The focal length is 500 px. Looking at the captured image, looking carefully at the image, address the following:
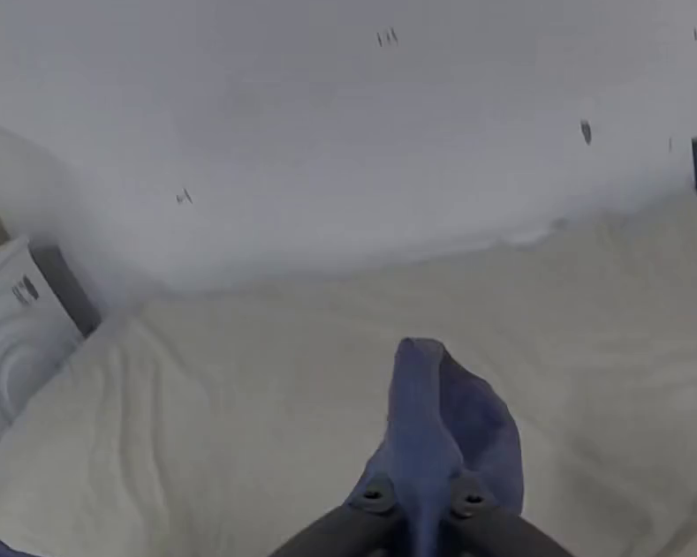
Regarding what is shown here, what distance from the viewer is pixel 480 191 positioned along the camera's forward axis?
1034 millimetres

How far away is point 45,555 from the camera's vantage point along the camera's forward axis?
68.9cm

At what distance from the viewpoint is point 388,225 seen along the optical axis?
3.759ft

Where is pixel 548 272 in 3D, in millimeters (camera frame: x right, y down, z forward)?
(353, -9, 841)

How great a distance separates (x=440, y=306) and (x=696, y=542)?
588 mm

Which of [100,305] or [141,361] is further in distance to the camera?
[100,305]

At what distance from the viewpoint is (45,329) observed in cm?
140.6

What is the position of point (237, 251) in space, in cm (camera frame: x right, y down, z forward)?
(-29.7, -7.0, 131.8)

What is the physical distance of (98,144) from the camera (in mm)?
1258

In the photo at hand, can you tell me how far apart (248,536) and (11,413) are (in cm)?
104.4

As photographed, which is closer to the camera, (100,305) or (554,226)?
(554,226)

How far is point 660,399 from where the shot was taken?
52.8 cm

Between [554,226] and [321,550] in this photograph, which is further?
[554,226]

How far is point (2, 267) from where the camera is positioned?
4.254 ft

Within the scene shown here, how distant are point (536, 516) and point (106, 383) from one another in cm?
99.8

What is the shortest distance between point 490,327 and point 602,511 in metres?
0.38

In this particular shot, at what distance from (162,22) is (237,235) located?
561 mm

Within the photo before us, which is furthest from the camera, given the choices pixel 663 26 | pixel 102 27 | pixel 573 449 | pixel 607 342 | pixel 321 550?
pixel 102 27

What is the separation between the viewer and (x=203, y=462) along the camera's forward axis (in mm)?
769

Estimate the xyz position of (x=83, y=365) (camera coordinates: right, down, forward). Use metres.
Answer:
(-0.713, 0.236, 1.229)

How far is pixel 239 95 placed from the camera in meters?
1.07

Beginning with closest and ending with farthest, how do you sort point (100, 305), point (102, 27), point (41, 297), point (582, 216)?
point (582, 216), point (102, 27), point (41, 297), point (100, 305)

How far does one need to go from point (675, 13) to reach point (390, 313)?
800 mm
